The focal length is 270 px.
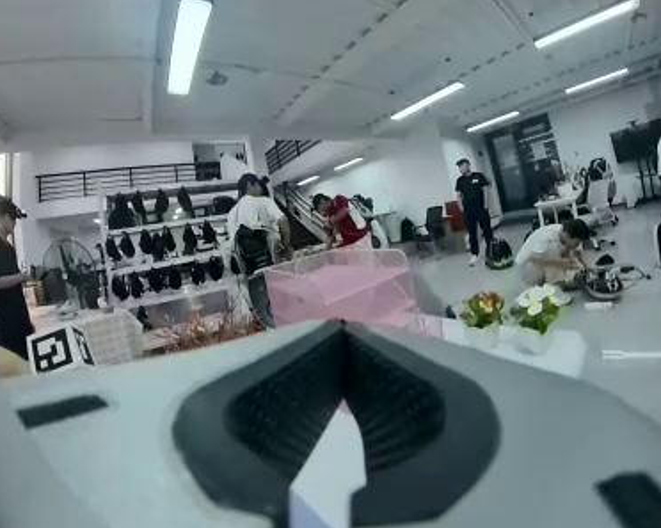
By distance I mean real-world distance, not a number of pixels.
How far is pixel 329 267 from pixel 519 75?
15.893 feet

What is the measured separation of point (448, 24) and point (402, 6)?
2.290 ft

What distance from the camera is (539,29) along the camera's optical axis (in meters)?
1.828

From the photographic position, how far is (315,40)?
197.4cm

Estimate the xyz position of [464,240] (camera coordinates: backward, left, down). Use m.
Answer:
(-4.771, -2.536, -0.356)

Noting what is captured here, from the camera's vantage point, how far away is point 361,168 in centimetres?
548.6

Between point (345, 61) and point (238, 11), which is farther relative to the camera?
point (345, 61)

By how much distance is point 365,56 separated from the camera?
6.923ft

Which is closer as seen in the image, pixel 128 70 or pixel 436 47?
pixel 128 70

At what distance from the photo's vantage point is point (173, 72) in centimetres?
157.6

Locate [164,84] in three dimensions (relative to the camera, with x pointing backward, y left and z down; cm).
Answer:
(-220.3, 182.8, -178.3)

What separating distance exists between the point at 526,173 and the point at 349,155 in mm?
3756

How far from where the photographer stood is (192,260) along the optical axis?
2.883m

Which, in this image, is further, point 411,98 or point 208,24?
point 411,98

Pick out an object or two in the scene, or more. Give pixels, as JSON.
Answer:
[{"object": "organizer", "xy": [334, 287]}]

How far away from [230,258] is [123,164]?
254.45 inches

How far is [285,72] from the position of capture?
2479 mm

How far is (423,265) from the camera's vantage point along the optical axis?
187.75 inches
